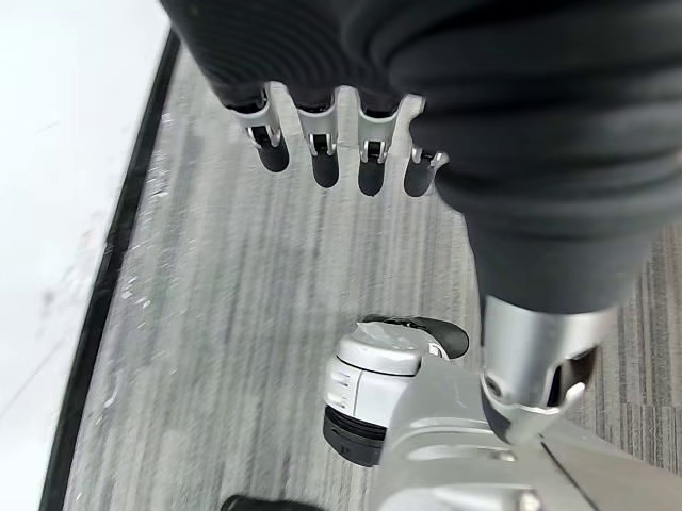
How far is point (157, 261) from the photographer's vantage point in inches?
23.50

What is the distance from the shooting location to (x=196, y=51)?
2.95 inches

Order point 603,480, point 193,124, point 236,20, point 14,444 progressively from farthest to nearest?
point 193,124
point 14,444
point 603,480
point 236,20

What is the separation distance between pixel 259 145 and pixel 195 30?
92mm

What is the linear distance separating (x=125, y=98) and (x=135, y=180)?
13.4 centimetres

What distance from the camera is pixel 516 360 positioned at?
7.4cm

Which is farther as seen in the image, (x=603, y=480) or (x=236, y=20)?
(x=603, y=480)

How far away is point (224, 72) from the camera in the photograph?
0.081m

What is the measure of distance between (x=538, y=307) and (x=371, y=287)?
1.854ft

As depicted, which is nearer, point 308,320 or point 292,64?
point 292,64

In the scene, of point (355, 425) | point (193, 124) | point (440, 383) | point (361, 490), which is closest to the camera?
point (440, 383)

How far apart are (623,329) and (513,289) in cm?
80.2

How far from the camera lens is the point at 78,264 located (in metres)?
0.505

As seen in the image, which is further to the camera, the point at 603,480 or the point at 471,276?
the point at 471,276

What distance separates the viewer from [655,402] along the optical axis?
650 mm

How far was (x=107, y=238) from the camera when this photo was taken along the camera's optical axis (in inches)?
22.06

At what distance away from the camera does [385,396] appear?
22.3 cm

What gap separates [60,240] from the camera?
1.525ft

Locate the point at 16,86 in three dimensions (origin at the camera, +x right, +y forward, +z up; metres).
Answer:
(-0.369, 0.365, 0.209)

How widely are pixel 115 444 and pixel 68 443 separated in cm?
6.7

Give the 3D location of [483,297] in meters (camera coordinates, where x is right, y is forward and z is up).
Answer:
(0.029, 0.073, -0.005)

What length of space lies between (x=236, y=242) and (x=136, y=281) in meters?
0.180

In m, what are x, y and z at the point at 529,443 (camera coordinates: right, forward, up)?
(0.067, 0.125, -0.063)
